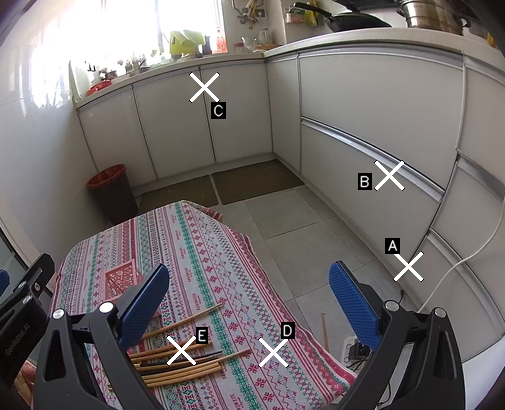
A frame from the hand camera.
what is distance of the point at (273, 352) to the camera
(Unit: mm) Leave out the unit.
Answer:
249
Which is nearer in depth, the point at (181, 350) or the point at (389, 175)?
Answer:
point at (181, 350)
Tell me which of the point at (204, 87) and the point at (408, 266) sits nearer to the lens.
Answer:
point at (408, 266)
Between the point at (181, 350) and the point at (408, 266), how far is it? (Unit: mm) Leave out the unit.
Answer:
627
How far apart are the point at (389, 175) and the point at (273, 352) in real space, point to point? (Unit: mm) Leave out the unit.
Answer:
532
